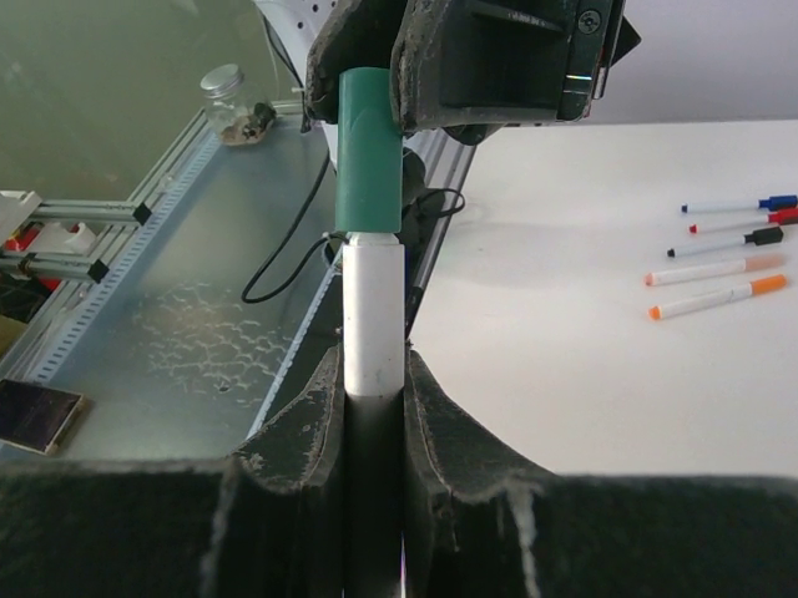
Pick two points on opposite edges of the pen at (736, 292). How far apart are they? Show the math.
Physical span ≈ 12.6 cm
Opposite edges: (650, 315), (787, 280)
Span in the image = √((787 - 650)² + (315 - 280)²) = 141 px
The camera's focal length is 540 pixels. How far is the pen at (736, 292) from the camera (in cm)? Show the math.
Distance from the camera = focal length × physical span / span in the image = 540 × 12.6 / 141 = 48.3 cm
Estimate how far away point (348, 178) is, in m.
0.104
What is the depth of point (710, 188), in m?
0.596
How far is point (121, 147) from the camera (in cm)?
170.1
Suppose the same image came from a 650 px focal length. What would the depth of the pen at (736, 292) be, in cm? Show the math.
Distance from the camera = focal length × physical span / span in the image = 650 × 12.6 / 141 = 58.1 cm
